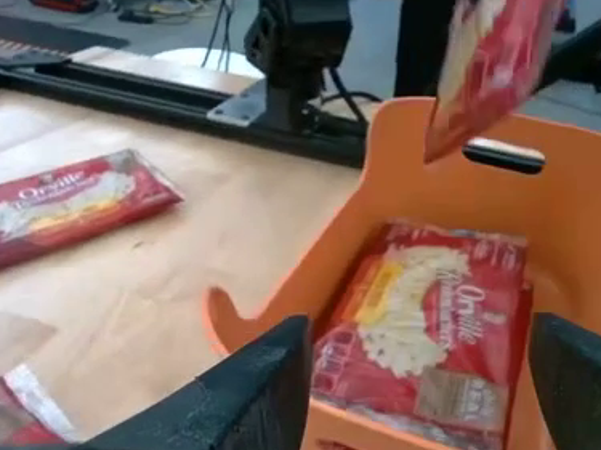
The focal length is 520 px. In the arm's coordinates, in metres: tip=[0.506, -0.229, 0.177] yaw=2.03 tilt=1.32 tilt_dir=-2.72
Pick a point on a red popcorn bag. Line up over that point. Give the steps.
Red popcorn bag: at (428, 329)
Where the gripper would land: below the picture
Offset right in the picture ~ 0.034 m
Offset up in the picture ~ 0.138 m
Picture right, in the arm's axes = (cos(yaw), sin(yaw)) = (cos(2.03), sin(2.03)) = (-0.443, 0.896)
Picture up, in the arm's axes = (-sin(yaw), cos(yaw)) = (-0.896, -0.443)
Move = offset right * picture right + offset up * picture up = 0.034 * (-0.443, 0.896) + 0.138 * (-0.896, -0.443) = (-0.139, -0.031) m
Target = tip + move = (0.506, -0.229) + (-0.139, -0.031) = (0.367, -0.260) m
Length of the move = sqrt((-0.139)**2 + (-0.031)**2) = 0.142 m
Lined up before the move (within 0.02 m)? 0.142 >= 0.02, so no
